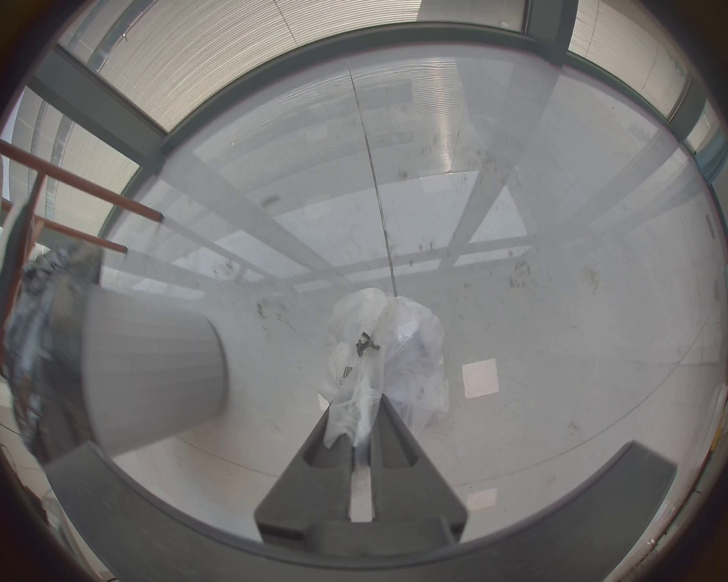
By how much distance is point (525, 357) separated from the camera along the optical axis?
0.145 m

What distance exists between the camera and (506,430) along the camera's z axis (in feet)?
0.451

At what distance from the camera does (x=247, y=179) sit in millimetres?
286

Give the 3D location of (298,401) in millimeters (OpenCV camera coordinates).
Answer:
(-72, 123, 198)

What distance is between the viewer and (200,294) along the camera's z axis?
10.27 inches

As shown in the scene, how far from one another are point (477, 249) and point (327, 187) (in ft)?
0.678

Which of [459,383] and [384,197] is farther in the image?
[384,197]

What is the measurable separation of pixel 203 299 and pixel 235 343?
102mm

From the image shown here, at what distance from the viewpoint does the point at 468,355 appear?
0.160m

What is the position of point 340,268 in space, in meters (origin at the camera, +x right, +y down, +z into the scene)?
(-0.023, -0.025, 0.210)

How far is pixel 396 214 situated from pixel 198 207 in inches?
15.13

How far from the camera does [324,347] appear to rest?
0.200m

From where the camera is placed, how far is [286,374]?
0.206m

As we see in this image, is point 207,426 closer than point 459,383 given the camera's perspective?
No

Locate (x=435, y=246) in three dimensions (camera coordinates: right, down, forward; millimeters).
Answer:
(81, -50, 205)

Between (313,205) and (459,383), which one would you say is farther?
(313,205)

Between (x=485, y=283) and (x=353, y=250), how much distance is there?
14.7cm

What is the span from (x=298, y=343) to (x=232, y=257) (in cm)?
16.6

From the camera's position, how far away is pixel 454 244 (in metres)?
0.203

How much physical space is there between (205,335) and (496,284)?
36.9 cm

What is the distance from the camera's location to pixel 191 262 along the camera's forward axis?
0.907 feet
